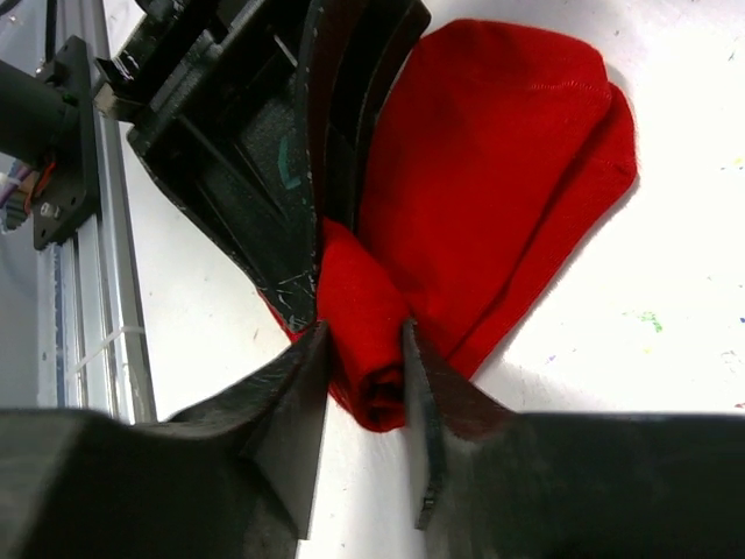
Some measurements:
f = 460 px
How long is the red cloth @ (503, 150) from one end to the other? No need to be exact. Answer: 13cm
